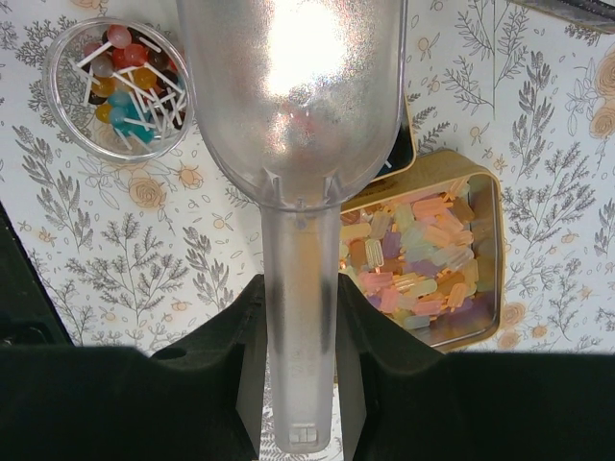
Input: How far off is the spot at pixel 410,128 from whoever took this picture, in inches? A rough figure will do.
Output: About 10 inches.
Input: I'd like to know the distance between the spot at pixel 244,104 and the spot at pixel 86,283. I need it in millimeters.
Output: 329 millimeters or so.
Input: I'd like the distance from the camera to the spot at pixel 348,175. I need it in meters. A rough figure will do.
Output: The depth is 0.10 meters.
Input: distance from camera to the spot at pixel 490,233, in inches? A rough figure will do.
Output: Maybe 13 inches.
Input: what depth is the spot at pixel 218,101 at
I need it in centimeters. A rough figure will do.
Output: Around 9 centimeters.
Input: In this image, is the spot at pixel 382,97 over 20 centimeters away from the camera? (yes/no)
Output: No.
